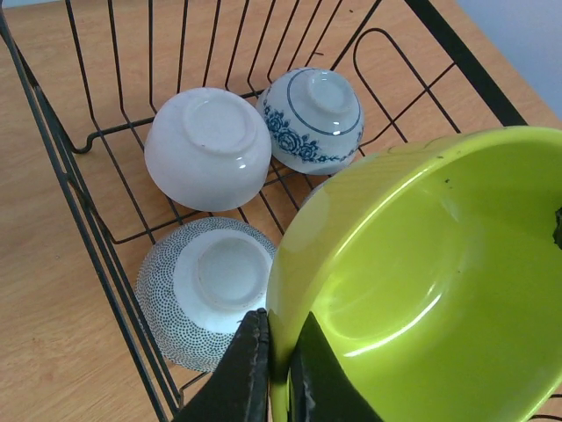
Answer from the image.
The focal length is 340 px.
Teleop here, how wide is the smooth white bowl located at <208, 148> so I can set the jaws? I need it in millimeters. Leave out the unit.
100
Depth comparison between the smooth white bowl located at <208, 148> and the blue-patterned bowl located at <312, 119>: which is farther?
blue-patterned bowl
Distance between the grey dotted bowl located at <212, 291> and the smooth white bowl located at <208, 148> please
I need it in millimeters. Leave out the unit.
107
